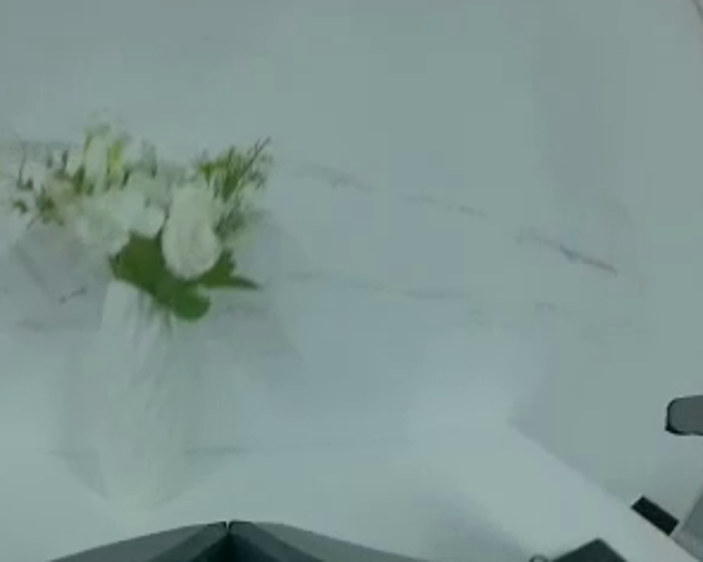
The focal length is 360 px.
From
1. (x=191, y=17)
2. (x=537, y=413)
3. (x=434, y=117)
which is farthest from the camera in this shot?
(x=537, y=413)

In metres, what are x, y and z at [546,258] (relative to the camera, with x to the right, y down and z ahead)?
(0.322, -0.043, 0.602)

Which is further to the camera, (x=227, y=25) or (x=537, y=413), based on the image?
(x=537, y=413)

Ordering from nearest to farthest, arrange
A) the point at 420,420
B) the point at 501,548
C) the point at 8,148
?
1. the point at 8,148
2. the point at 501,548
3. the point at 420,420

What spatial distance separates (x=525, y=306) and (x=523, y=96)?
313 millimetres

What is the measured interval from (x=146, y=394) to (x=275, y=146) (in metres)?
0.262

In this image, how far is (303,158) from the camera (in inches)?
14.38

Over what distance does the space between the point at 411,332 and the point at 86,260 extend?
38.9 cm

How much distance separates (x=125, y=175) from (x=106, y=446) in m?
0.221

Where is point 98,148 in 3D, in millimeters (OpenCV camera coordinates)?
(-165, -99, 203)

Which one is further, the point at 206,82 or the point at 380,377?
the point at 380,377

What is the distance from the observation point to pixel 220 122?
31.7cm

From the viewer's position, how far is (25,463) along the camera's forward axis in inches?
9.29

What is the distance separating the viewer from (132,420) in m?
0.229

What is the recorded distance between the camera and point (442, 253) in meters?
0.480

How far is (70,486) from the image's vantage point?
23.7cm

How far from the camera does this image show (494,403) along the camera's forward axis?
610mm

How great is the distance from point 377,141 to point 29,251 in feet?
1.225

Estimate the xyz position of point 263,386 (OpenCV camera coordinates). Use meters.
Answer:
(-0.096, 0.120, 0.384)

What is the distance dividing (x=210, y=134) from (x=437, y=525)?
0.458 m

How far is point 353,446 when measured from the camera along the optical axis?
459 millimetres

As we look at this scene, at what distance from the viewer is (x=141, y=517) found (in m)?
0.240

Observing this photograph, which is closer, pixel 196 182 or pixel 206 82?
pixel 196 182
